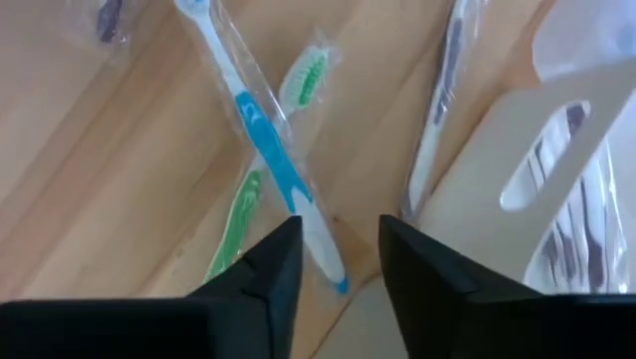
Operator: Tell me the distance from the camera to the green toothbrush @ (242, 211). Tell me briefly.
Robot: Roughly 0.159 m.
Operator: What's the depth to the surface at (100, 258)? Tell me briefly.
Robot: Approximately 0.143 m.
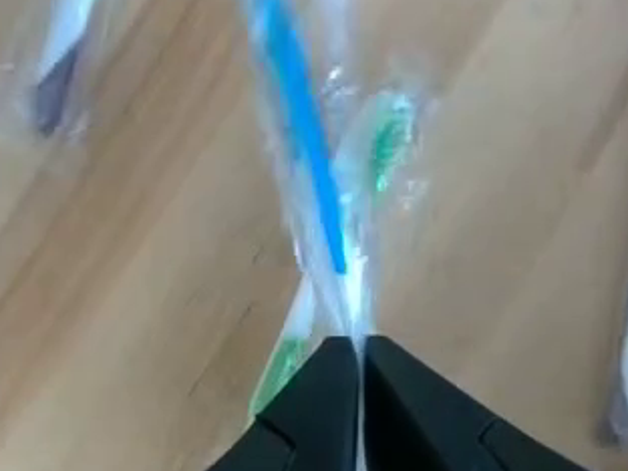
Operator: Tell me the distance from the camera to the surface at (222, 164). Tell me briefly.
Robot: Roughly 0.164 m.
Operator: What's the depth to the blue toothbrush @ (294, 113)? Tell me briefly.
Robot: Approximately 0.167 m.
